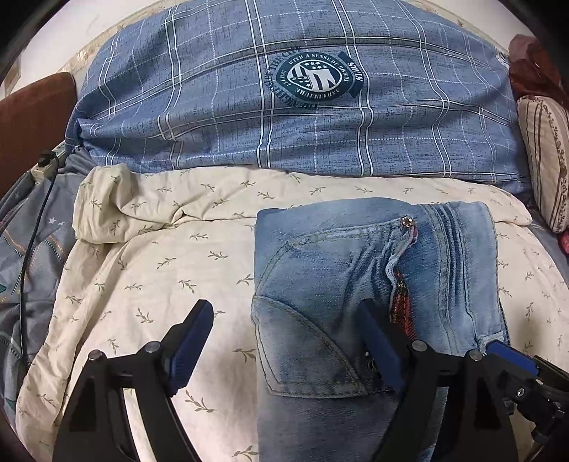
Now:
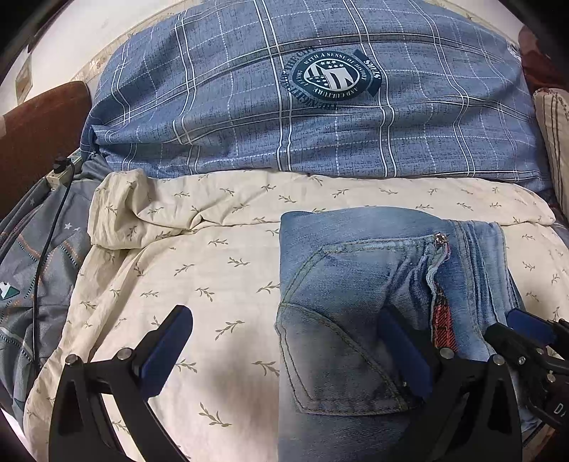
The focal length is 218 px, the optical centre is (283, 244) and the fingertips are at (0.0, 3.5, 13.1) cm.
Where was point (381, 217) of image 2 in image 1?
[346, 207]
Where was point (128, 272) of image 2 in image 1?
[112, 265]
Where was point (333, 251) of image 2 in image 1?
[297, 243]
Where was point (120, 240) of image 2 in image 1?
[104, 234]
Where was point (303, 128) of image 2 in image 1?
[283, 127]
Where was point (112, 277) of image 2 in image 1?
[96, 270]
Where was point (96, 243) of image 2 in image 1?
[81, 237]
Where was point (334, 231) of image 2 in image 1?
[299, 224]
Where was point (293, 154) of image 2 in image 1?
[272, 151]
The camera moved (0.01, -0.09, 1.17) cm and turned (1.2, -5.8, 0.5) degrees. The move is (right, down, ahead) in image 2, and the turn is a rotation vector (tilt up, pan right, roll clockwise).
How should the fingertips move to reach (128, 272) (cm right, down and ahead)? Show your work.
Match in image 1: (112, 265)
Lens distortion: too large to triangulate
Depth ~ 22.0 cm
Right of the camera ~ -19.2 cm
Down from the camera ~ 3.5 cm
From the fingertips = (right, down, depth) - fingertips = (-19.2, 3.5, 22.0) - (0.0, 3.5, 13.1) = (-19.2, 0.0, 8.9) cm
Between the fingers? no
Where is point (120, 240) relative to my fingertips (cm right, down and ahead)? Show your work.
Match in image 1: (104, 234)
Lens distortion: too large to triangulate
Depth ~ 22.6 cm
Right of the camera ~ -21.3 cm
Down from the camera ~ -0.5 cm
From the fingertips = (right, down, depth) - fingertips = (-21.3, -0.5, 22.6) - (0.0, 3.5, 13.1) = (-21.3, -4.0, 9.5) cm
Between the fingers? no
